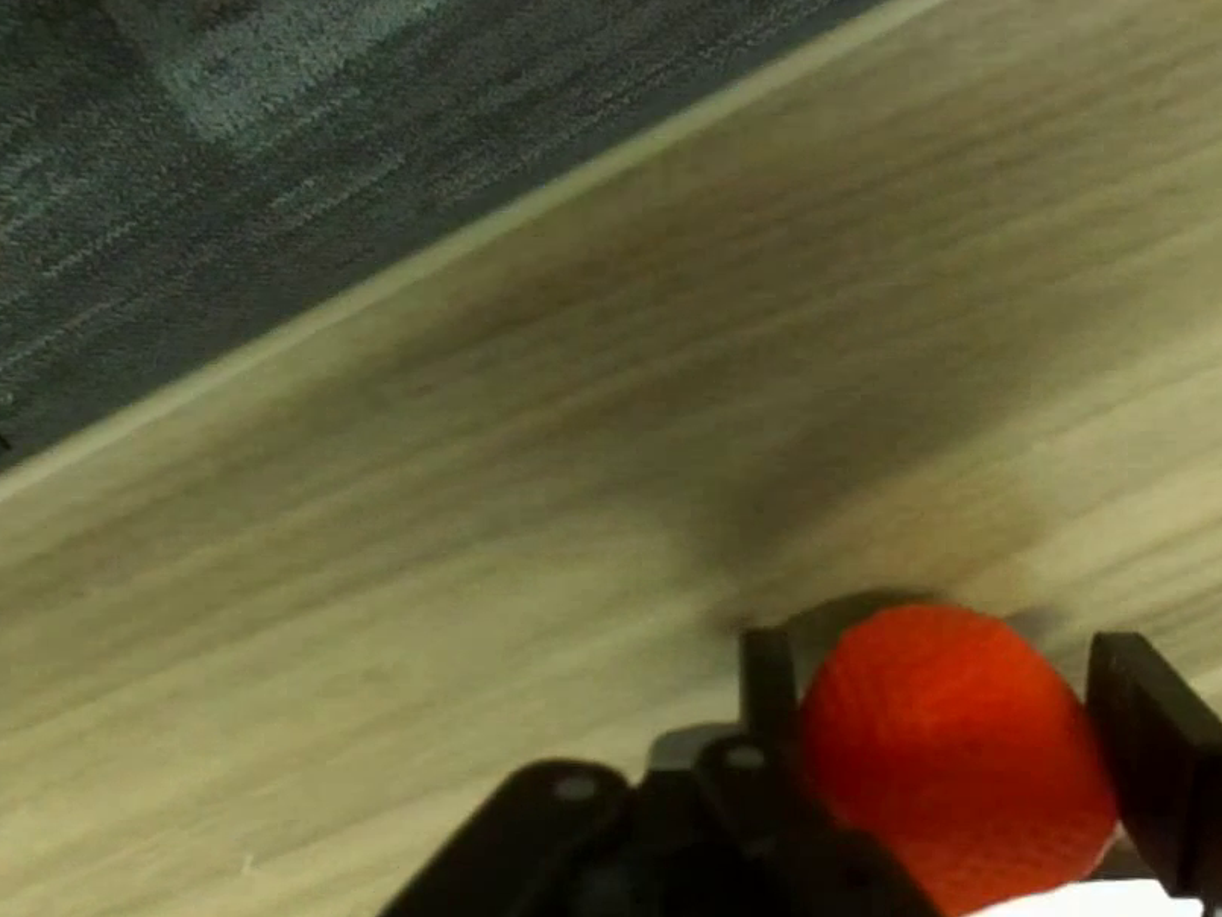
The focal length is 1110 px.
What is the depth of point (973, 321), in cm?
16.2
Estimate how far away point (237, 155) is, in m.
1.153
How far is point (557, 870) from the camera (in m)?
0.104
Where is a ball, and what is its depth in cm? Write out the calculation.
Location: (961, 753)
Endpoints: (836, 642), (1087, 872)
Apparent size = sqrt((1087 - 836)^2 + (872 - 642)^2) = 340 px
Real size: about 4.6 cm
Distance from the camera = focal length * real size / apparent size = 1110 * 4.6 / 340 = 15.0 cm
